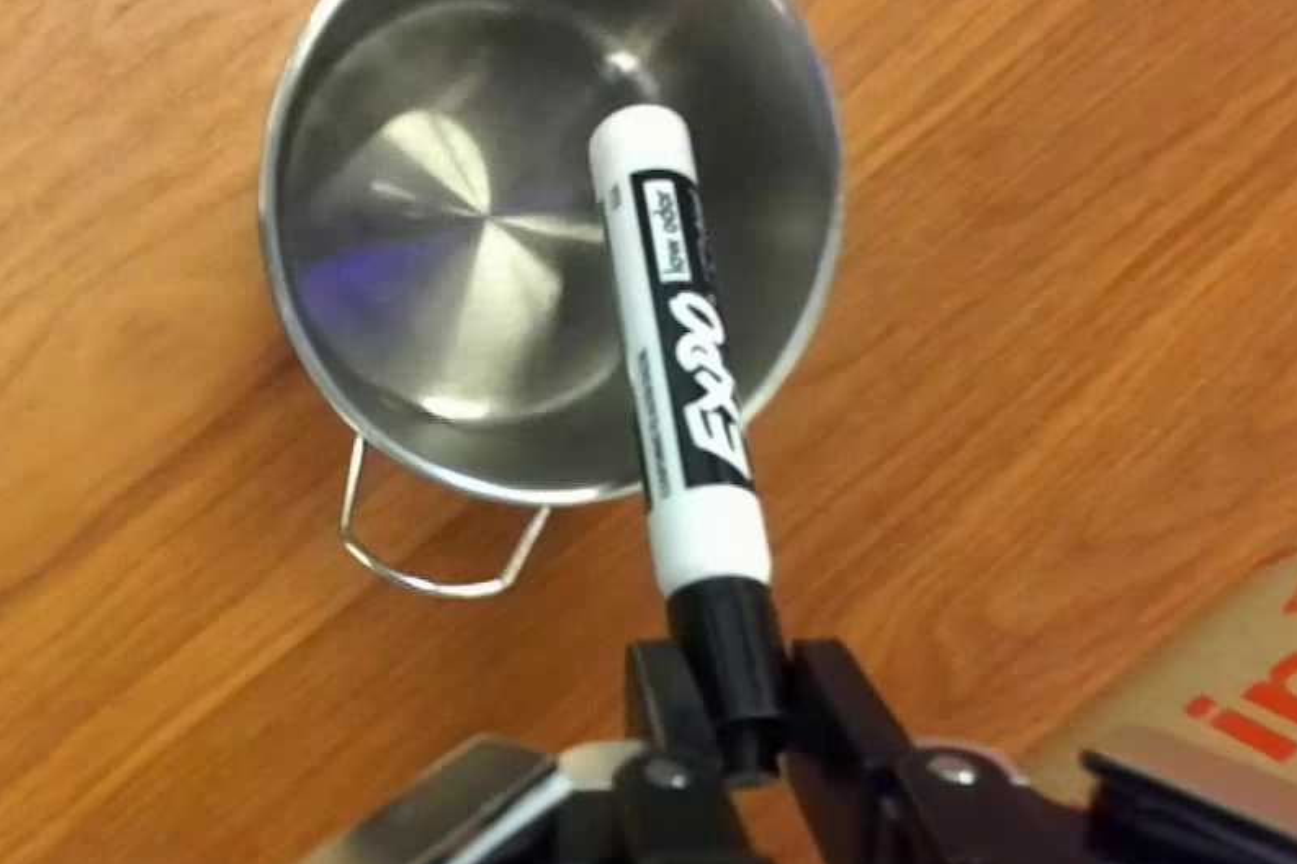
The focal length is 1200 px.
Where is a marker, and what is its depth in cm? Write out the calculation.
Position in the image: (710, 544)
Edges: (641, 450), (742, 431)
Span in pixels = sqrt((742 - 641)^2 + (450 - 431)^2) = 103 px
Actual span: about 1.5 cm
Distance = focal length * actual span / span in pixels = 1200 * 1.5 / 103 = 17.5 cm
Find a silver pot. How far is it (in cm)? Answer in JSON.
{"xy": [448, 89], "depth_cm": 23.7}
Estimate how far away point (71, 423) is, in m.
0.240
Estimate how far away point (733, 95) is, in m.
0.206
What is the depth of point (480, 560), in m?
0.264
